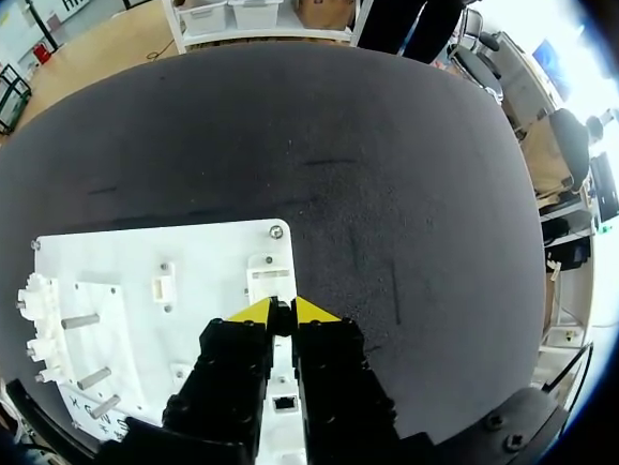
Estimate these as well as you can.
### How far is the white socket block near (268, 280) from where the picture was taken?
133 millimetres

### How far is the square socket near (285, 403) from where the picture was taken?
122 millimetres

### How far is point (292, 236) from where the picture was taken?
168 millimetres

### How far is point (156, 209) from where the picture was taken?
152 millimetres

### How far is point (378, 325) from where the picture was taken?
168 millimetres

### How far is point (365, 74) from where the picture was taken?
213 millimetres

